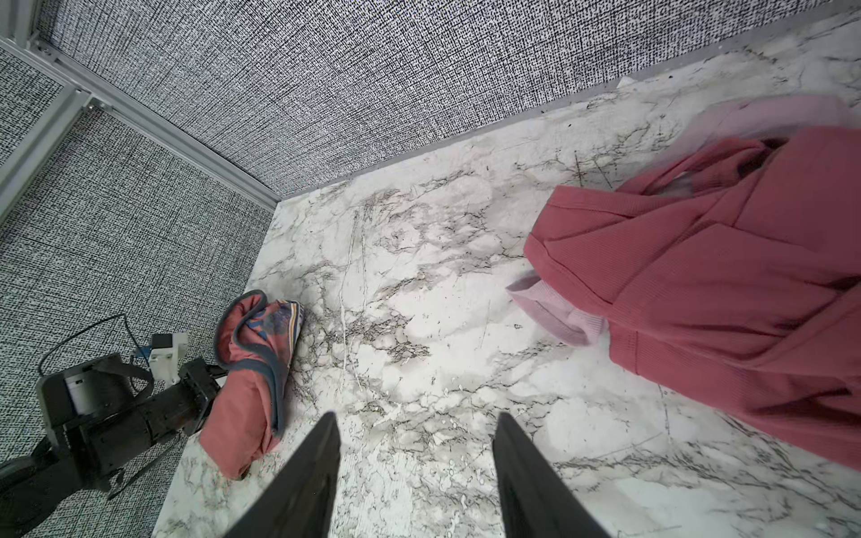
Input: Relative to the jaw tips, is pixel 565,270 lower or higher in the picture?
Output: In the picture, pixel 565,270 appears higher than the jaw tips.
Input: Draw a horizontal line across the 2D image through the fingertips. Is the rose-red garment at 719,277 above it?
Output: Yes.
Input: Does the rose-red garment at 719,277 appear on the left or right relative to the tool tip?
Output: For the rose-red garment at 719,277, it's right.
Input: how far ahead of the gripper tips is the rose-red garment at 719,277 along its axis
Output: Close to 9.6cm.
